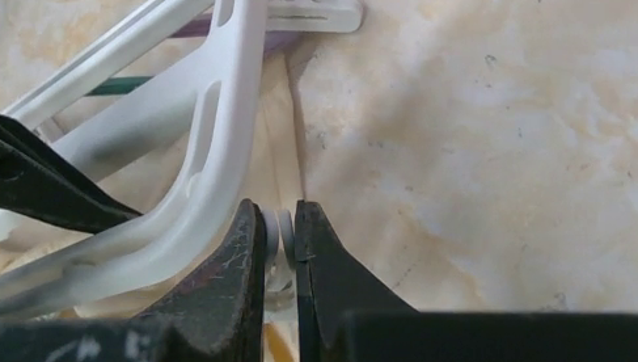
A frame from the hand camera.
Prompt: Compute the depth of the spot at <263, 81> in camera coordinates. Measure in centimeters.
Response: Approx. 26.5 centimeters

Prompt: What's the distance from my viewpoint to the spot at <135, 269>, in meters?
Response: Approx. 0.165 meters

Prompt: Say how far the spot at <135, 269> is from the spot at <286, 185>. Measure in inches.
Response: Approx. 3.8 inches

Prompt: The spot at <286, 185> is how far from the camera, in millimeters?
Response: Approx. 251 millimeters

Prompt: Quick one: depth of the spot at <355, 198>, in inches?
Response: Approx. 9.5 inches

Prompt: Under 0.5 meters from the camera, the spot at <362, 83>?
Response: Yes

